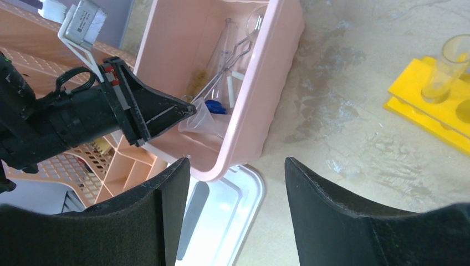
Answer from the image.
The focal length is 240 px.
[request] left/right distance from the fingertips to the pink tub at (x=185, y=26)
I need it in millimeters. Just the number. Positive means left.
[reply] +90
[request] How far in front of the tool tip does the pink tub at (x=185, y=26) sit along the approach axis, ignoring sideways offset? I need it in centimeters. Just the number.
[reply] 32.0
